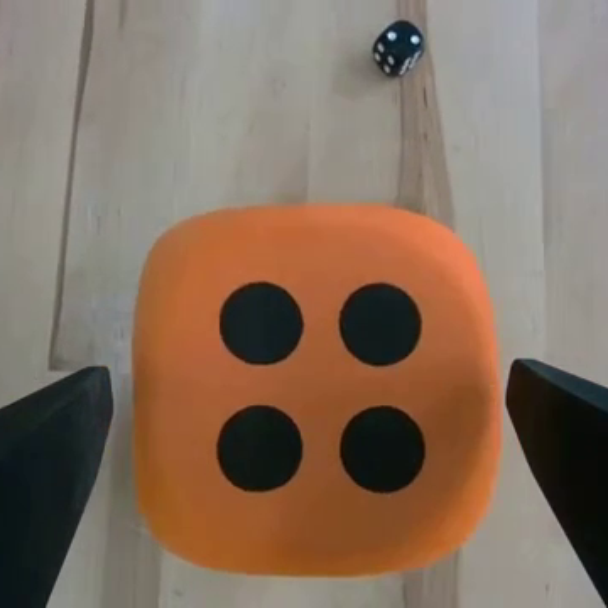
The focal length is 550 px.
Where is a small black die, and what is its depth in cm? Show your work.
Location: (399, 43)
Edges: (382, 32), (415, 64)
Apparent size = sqrt((415 - 382)^2 + (64 - 32)^2) = 46 px
Physical size ≈ 1.6 cm
Depth = focal length * physical size / apparent size = 550 * 1.6 / 46 = 19.1 cm
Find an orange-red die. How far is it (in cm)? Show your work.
Location: (316, 357)
Edges: (316, 206), (316, 575)
Apparent size = 575 - 206 = 369 px
Physical size ≈ 7.6 cm
Depth = focal length * physical size / apparent size = 550 * 7.6 / 369 = 11.3 cm
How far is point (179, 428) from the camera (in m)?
0.111
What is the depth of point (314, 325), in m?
0.114
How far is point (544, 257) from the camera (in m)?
0.201
